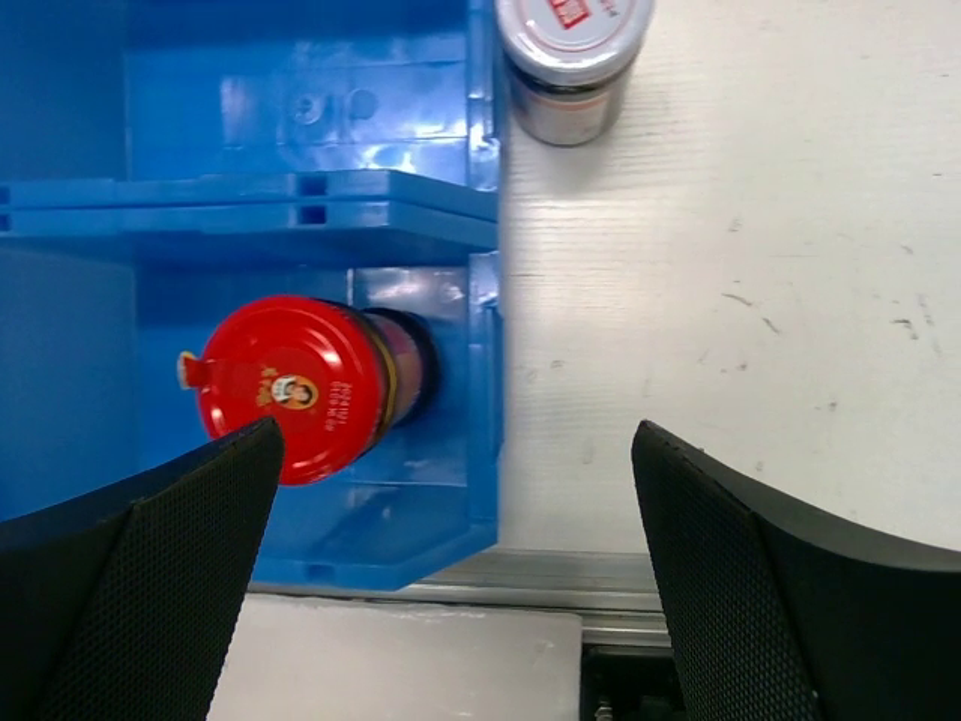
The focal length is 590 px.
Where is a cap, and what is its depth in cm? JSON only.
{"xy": [562, 41], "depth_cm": 22.4}
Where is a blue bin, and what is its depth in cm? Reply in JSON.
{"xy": [256, 135], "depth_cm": 33.6}
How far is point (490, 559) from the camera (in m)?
0.341
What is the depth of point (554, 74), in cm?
22.9
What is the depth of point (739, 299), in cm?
31.4
